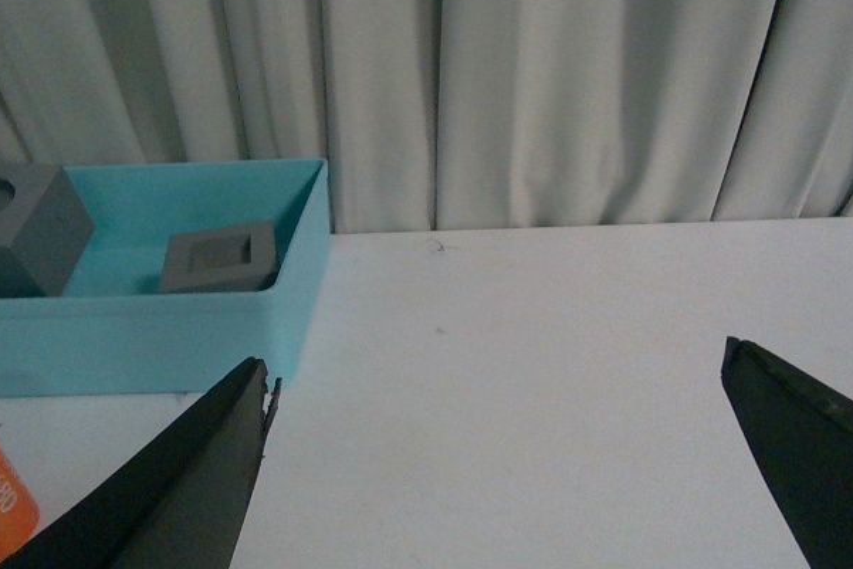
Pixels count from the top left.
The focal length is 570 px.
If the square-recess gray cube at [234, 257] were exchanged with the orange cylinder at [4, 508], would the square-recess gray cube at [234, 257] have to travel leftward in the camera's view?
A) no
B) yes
B

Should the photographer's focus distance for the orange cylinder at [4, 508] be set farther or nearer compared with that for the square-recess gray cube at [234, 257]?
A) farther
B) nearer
B

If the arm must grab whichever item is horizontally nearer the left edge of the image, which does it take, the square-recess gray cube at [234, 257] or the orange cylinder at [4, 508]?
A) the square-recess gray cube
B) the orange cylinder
B

